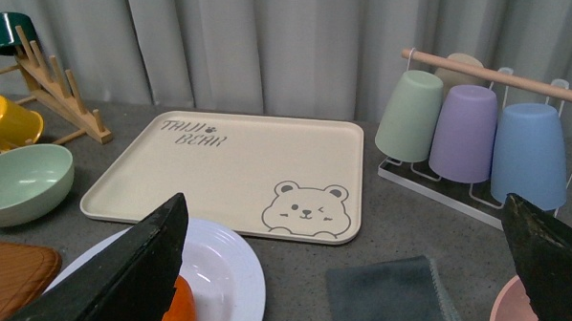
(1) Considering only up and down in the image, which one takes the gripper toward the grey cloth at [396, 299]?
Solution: Down
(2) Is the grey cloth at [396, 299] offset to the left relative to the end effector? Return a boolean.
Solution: False
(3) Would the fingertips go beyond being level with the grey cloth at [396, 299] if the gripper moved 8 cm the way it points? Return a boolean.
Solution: False
